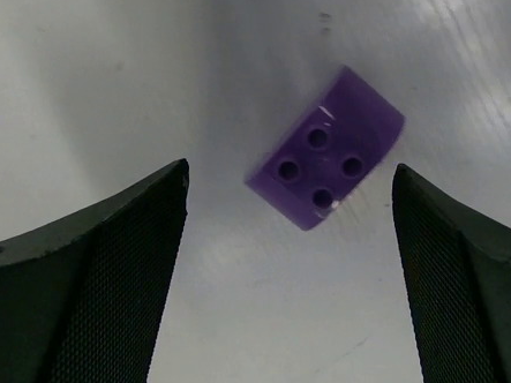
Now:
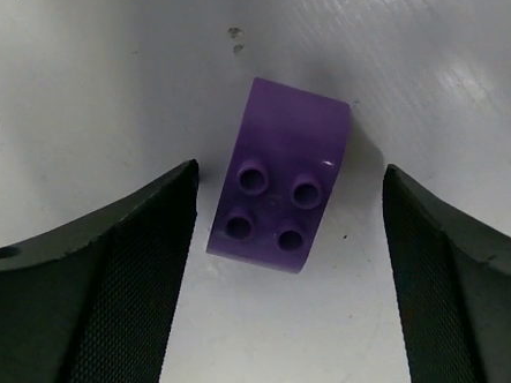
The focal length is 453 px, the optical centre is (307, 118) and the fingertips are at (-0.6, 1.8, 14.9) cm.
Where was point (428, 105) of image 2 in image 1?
[473, 102]
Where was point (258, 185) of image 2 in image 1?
[323, 144]
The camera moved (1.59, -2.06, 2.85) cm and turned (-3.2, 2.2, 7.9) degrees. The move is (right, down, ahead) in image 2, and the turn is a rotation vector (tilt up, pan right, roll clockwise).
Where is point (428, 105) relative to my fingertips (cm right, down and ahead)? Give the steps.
Match in image 1: (473, 102)
Lens distortion: small
With the camera's turn undone = (473, 102) rotated by (3.2, -2.2, -7.9) degrees = (449, 56)
Shift in y = 56 - 105 = -49 px
Pixels from centre = 56 - 118 = -62 px
Depth = (focal length * move down - pixels from centre * move ahead) / shift = (453 * (-2.06) - (-62) * 2.85) / (-49) = (-933.18 - (-176.7)) / (-49) = -756.48 / (-49) = 15.4 cm
Right of the camera = (x - centre x) * depth / focal length = (428 - 307) * 15.4 / 453 = 4.1 cm
Down from the camera = (y - centre y) * depth / focal length = (105 - 118) * 15.4 / 453 = -0.4 cm
From the fingertips = (right, down, depth) - fingertips = (4.1, -0.4, 15.4) - (-0.6, 1.8, 14.9) = (4.7, -2.2, 0.5) cm
Between the fingers? no
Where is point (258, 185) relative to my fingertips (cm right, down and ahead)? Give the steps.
Match in image 1: (323, 144)
Lens distortion: small
With the camera's turn undone = (323, 144) rotated by (3.2, -2.2, -7.9) degrees = (307, 117)
Shift in y = 117 - 185 = -68 px
Pixels from centre = 117 - 118 = -1 px
Depth = (focal length * move down - pixels from centre * move ahead) / shift = (453 * (-2.06) - (-1) * 2.85) / (-68) = (-933.18 - (-2.85)) / (-68) = -930.33 / (-68) = 13.7 cm
Right of the camera = (x - centre x) * depth / focal length = (258 - 307) * 13.7 / 453 = -1.5 cm
Down from the camera = (y - centre y) * depth / focal length = (185 - 118) * 13.7 / 453 = 2.0 cm
From the fingertips = (right, down, depth) - fingertips = (-1.5, 2.0, 13.7) - (-0.6, 1.8, 14.9) = (-0.9, 0.2, -1.2) cm
Between the fingers? yes
